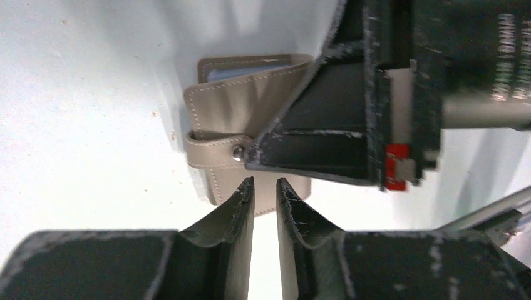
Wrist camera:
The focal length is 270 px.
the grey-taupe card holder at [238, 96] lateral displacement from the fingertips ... left: 1.5 cm
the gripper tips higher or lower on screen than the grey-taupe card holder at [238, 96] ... lower
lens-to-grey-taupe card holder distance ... 15.6 cm
